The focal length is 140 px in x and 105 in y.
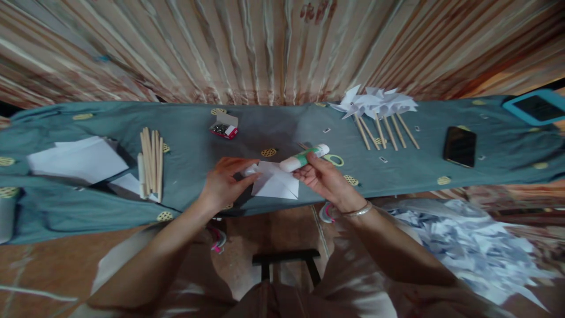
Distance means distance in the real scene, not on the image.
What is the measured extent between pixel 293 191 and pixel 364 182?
0.174 meters

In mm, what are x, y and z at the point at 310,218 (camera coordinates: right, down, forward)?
(160, 366, 701)

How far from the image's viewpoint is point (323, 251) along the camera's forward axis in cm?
64.4

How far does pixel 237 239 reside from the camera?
2.123 feet

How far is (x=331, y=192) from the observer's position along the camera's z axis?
0.799 feet

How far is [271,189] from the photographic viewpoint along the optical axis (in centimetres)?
30.7

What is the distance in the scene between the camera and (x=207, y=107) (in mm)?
368

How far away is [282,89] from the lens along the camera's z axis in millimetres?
626

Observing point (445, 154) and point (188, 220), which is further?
point (445, 154)

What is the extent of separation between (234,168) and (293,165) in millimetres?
97

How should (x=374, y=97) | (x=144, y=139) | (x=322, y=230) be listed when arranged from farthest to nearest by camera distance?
1. (x=322, y=230)
2. (x=374, y=97)
3. (x=144, y=139)

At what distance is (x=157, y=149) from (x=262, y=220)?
23.03 inches

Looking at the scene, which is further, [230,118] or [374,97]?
[374,97]

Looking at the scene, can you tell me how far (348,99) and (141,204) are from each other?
58.9cm

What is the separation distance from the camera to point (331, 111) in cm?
40.9

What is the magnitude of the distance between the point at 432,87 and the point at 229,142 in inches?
47.22

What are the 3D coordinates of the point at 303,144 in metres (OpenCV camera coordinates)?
(0.066, -0.060, 0.361)

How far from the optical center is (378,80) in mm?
666

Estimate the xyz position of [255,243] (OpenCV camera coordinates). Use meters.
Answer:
(-0.102, 0.490, 0.644)

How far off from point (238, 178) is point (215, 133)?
0.576 feet

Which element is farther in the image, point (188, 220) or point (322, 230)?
point (322, 230)

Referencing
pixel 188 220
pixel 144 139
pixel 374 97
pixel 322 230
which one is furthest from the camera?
pixel 322 230

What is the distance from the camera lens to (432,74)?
741 millimetres
